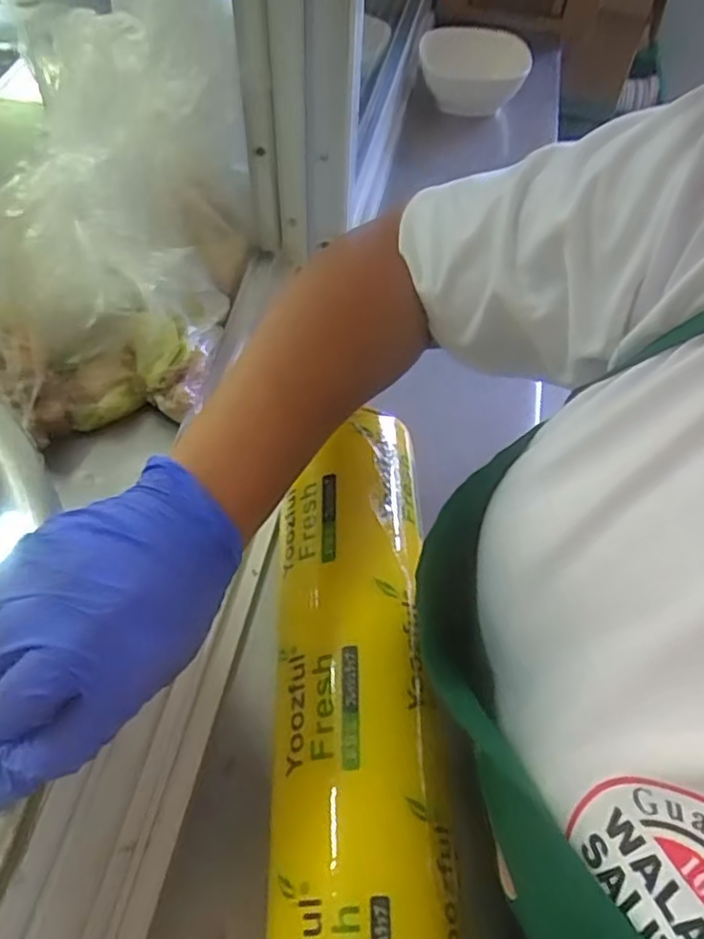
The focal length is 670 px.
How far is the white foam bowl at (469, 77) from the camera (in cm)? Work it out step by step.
Endpoints: (419, 61), (532, 61)
Actual size: about 15.2 cm
Size in pixels = 532 - 419 = 113 px
Depth = focal length * actual size / size in pixels = 670 * 15.2 / 113 = 90.1 cm
